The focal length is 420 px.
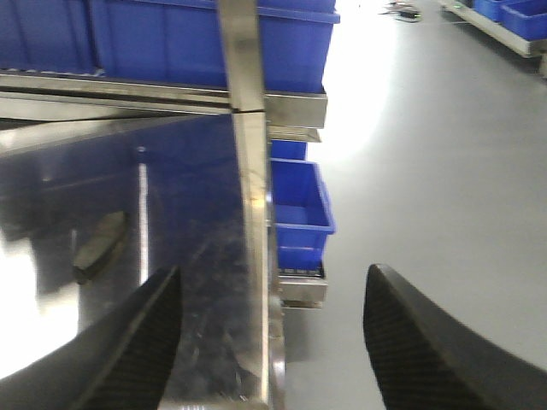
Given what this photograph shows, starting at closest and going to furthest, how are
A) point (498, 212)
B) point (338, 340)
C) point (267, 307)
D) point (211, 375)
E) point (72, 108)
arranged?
point (211, 375), point (267, 307), point (72, 108), point (338, 340), point (498, 212)

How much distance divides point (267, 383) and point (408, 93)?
2.754m

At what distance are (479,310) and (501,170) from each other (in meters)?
0.929

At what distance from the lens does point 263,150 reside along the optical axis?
2.240ft

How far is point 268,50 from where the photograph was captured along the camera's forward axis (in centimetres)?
83.4

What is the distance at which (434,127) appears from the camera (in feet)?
8.089

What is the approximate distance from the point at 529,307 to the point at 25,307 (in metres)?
1.553

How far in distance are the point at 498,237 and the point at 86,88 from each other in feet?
5.298

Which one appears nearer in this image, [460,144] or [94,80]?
[94,80]

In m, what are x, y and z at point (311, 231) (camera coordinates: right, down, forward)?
(0.106, 0.113, 1.160)

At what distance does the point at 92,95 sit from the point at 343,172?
148.0cm

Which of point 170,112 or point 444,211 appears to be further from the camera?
point 444,211

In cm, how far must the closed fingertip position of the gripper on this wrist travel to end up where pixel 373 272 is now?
3.3

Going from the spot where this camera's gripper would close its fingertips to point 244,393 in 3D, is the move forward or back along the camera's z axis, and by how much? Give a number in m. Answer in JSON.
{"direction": "forward", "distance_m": 0.235}

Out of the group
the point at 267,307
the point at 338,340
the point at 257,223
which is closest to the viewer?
the point at 267,307

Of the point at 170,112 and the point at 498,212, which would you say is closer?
the point at 170,112

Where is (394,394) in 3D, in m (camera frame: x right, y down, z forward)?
(0.028, 0.047, 0.099)

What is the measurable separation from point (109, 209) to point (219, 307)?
0.767 feet

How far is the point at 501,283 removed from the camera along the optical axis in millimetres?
1549

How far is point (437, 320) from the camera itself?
0.088 m

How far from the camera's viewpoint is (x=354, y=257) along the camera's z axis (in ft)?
5.404

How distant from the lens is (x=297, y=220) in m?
1.453

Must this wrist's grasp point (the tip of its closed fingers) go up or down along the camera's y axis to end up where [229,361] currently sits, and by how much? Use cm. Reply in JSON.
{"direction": "down", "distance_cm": 12.3}

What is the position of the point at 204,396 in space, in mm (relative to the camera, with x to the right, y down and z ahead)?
(-57, 173, 356)

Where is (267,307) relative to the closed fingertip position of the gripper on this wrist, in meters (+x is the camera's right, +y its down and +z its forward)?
(-0.006, 0.088, 0.310)

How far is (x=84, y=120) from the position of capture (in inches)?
31.58

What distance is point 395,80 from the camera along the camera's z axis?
299.8 cm
